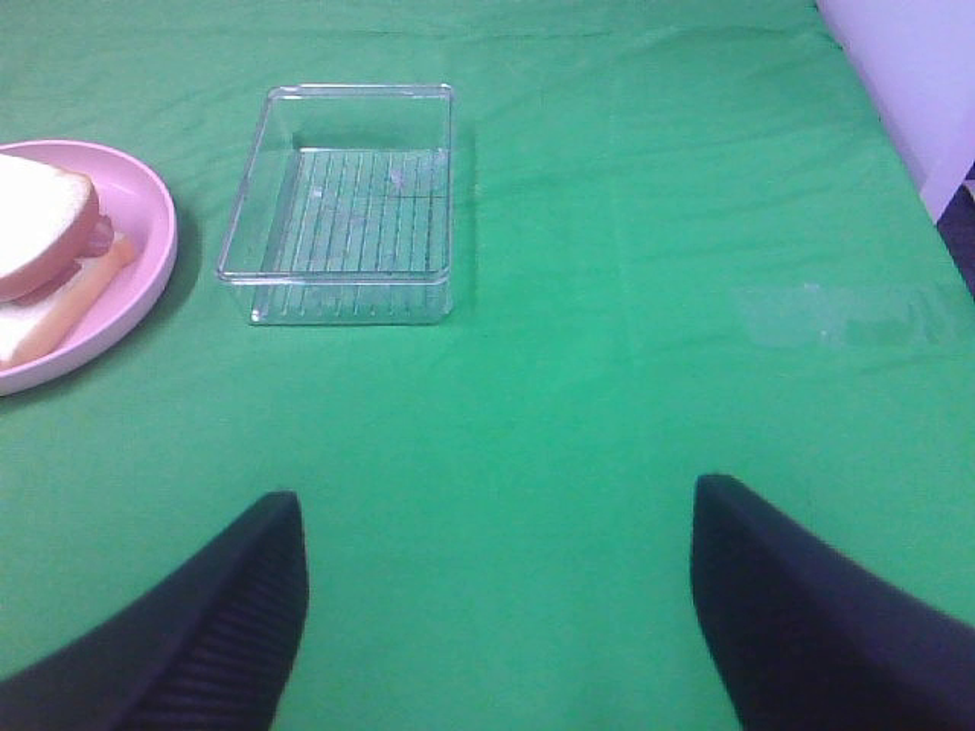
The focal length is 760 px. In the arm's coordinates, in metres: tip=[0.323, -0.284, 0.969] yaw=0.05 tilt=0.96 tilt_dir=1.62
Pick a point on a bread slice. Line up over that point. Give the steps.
Bread slice: pixel (49, 204)
Going straight down, the gripper lands: below the image
Error right in the image ≈ -0.246 m
Error up in the image ≈ 0.277 m
Image right, in the arm's axes = (cos(yaw), sin(yaw)) = (cos(0.05), sin(0.05)) = (0.999, 0.050)
Image up, in the arm's axes = (-sin(yaw), cos(yaw)) = (-0.050, 0.999)
Move = error right × image right + error up × image up = -0.246 × (0.999, 0.050) + 0.277 × (-0.050, 0.999) = (-0.260, 0.264) m
Target = tip + move = (0.323, -0.284) + (-0.260, 0.264) = (0.063, -0.020) m
Length of the move = √((-0.260)² + 0.264²) = 0.371 m
Lined up to begin with (within 0.02 m)? 0.371 ≥ 0.02, so no
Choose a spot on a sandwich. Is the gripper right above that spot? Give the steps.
Sandwich: pixel (63, 250)
Going straight down, the gripper lands: below the image
Error right in the image ≈ -0.232 m
Error up in the image ≈ 0.247 m
Image right, in the arm's axes = (cos(yaw), sin(yaw)) = (cos(0.05), sin(0.05)) = (0.999, 0.050)
Image up, in the arm's axes = (-sin(yaw), cos(yaw)) = (-0.050, 0.999)
Move = error right × image right + error up × image up = -0.232 × (0.999, 0.050) + 0.247 × (-0.050, 0.999) = (-0.244, 0.235) m
Target = tip + move = (0.323, -0.284) + (-0.244, 0.235) = (0.079, -0.049) m
Length of the move = √((-0.244)² + 0.235²) = 0.339 m
Lined up (within 0.02 m)? 0.339 ≥ 0.02, so no
